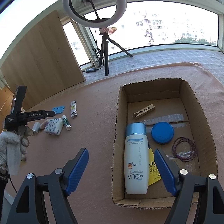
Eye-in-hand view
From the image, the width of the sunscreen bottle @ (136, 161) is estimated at 4.6 cm.
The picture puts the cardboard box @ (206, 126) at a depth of 15.1 cm.
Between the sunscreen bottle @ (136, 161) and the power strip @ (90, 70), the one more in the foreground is the sunscreen bottle.
